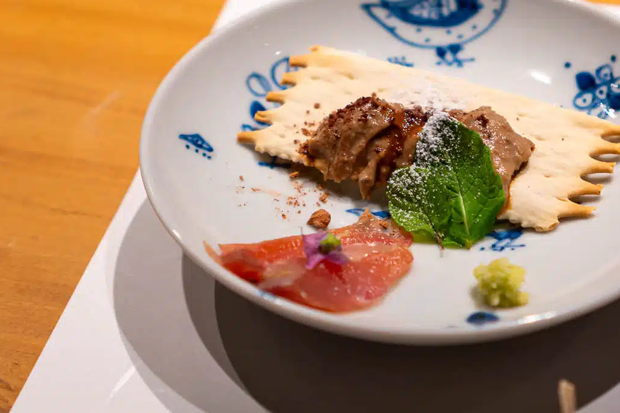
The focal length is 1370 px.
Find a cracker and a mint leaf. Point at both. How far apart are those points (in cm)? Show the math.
Cracker: pixel (526, 118), depth ≈ 41.9 cm
Mint leaf: pixel (448, 185), depth ≈ 38.3 cm
Difference across the image ≈ 3.1 cm
Depth difference = 41.9 − 38.3 = 3.6 cm
Distance = √(difference across the image² + depth difference²) = √(3.1² + 3.6²) = 4.8 cm
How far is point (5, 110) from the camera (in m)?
0.467
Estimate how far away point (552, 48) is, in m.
0.449
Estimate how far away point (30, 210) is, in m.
0.427
